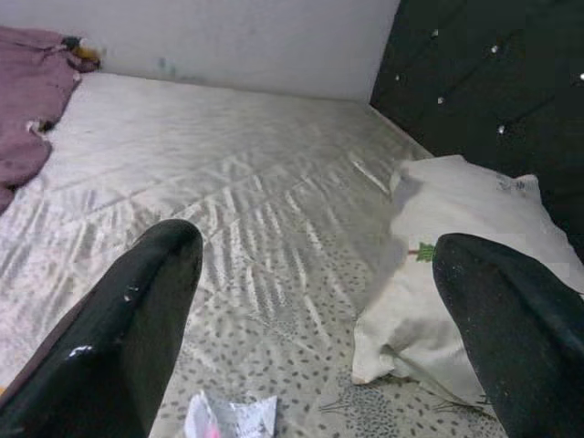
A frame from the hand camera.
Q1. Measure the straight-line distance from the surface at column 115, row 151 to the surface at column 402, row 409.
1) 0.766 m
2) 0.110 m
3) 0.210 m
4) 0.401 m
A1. 1

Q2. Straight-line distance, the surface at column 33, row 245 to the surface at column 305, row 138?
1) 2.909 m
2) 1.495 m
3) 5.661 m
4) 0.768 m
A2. 4

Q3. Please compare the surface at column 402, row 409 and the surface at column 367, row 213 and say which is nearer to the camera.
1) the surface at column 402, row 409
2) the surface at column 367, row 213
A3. 1

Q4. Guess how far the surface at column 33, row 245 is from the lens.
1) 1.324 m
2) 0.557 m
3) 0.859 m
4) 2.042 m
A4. 2

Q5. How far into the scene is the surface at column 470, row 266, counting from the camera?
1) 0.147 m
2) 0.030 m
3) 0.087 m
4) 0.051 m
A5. 3

